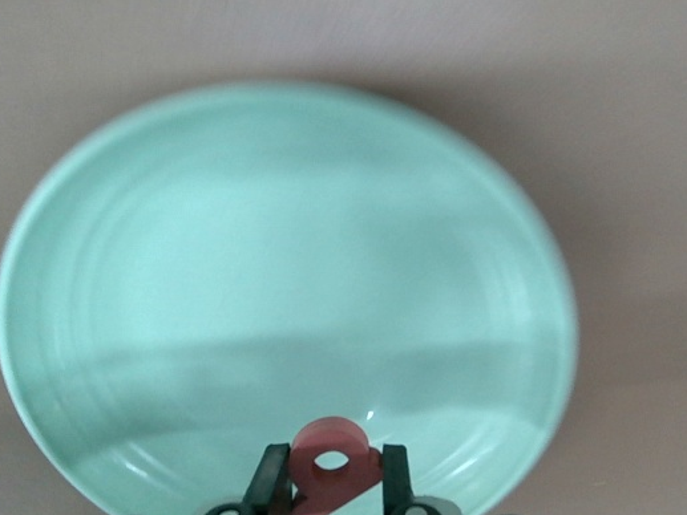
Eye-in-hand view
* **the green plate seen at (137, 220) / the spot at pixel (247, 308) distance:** 1.9 inches
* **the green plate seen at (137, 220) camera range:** 7.1 inches
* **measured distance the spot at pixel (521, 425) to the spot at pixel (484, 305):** 1.9 inches
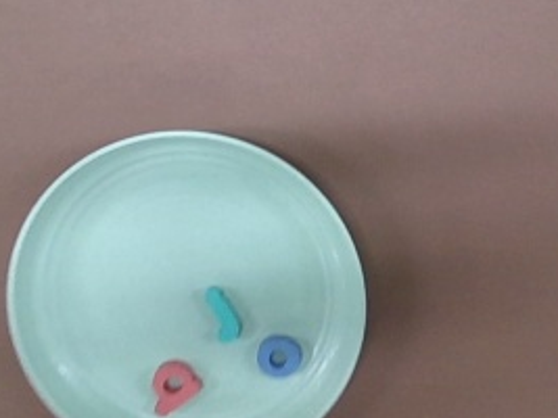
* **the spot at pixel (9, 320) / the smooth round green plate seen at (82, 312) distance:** 1.6 inches
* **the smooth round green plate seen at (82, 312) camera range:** 18.6 inches
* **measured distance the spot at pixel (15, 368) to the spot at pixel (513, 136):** 12.6 inches
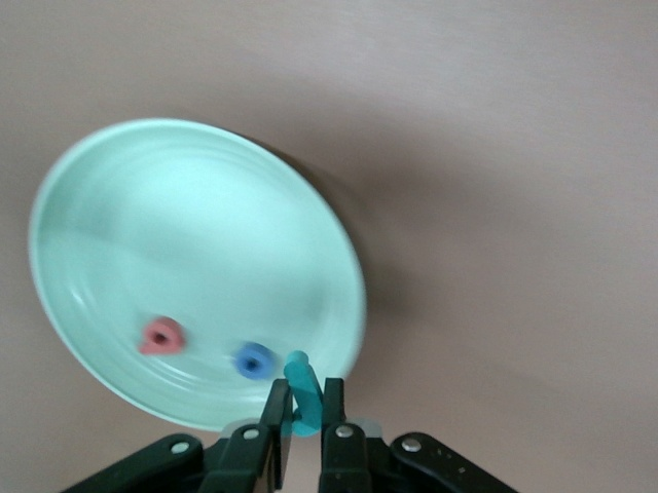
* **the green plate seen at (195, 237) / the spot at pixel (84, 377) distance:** 6.3 inches
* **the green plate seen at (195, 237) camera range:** 9.4 inches
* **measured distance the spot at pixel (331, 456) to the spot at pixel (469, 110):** 6.6 inches
